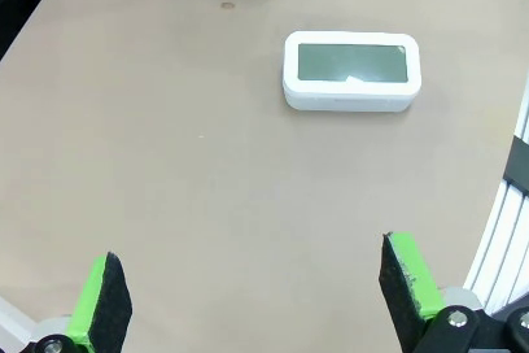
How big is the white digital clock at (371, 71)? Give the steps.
True size ≈ 13.6 cm
Opposite edges: (283, 71), (419, 71)
Size in the image = 419 - 283 = 136 px
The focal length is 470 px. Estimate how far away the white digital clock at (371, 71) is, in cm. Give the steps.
Depth = focal length * true size / size in the image = 470 * 13.6 / 136 = 47.0 cm
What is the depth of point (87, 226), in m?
0.473
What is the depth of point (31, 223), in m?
0.481
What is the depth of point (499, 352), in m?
0.085
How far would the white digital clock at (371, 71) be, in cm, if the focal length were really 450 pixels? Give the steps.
Depth = focal length * true size / size in the image = 450 * 13.6 / 136 = 45.0 cm
